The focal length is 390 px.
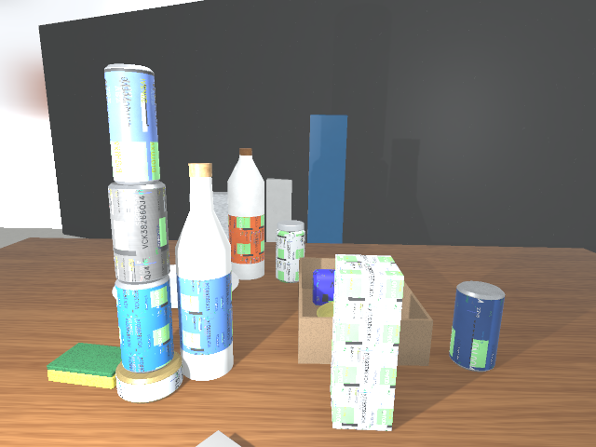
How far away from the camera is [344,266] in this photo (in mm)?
439

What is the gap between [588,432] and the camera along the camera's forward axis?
1.510ft

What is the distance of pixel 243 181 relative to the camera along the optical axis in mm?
884

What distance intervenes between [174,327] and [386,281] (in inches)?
17.33

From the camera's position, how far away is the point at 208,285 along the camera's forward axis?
0.516 meters

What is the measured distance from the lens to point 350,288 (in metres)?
0.419

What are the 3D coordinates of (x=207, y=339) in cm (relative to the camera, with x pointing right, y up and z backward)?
(-12.5, -16.0, -53.2)

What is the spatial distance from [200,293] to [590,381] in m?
0.573

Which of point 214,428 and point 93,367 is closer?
point 214,428

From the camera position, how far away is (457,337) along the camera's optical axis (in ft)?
1.917

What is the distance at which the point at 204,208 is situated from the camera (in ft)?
1.690

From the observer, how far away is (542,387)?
543 mm

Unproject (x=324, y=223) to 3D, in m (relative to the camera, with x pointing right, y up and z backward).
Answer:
(0.187, 0.003, -2.722)

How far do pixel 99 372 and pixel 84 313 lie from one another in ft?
0.876

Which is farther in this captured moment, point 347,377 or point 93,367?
point 93,367

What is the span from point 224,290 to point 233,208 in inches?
15.48

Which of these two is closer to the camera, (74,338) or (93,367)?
(93,367)
